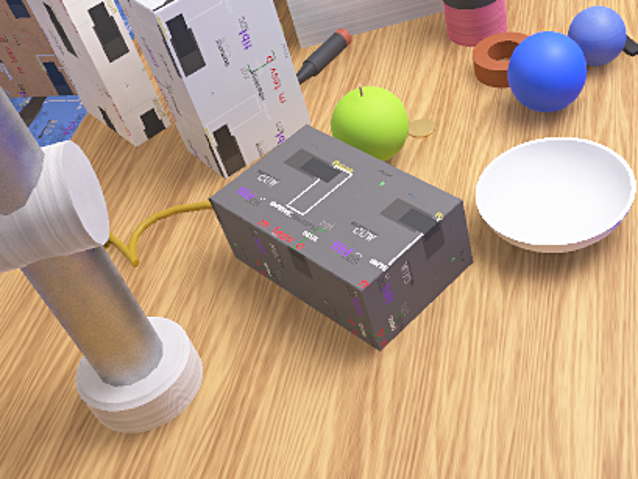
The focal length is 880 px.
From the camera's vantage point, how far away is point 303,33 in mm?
899

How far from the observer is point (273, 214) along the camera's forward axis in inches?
25.09

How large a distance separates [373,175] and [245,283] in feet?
0.440

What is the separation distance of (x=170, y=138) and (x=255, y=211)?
23.8cm

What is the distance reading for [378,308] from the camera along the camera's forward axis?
0.584m

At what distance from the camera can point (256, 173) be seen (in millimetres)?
675

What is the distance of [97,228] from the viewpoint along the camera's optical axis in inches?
20.33

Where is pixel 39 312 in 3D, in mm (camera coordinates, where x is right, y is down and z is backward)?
(-219, 59, -722)

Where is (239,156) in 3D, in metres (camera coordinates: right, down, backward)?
(-0.068, -0.072, -0.783)

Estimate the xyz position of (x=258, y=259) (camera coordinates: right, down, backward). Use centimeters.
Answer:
(-4.5, 1.6, -67.4)

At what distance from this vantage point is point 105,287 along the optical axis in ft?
1.795

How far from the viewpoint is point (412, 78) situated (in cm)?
82.9

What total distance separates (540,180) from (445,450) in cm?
24.7

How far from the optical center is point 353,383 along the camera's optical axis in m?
0.595

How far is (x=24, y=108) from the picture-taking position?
93.81 inches
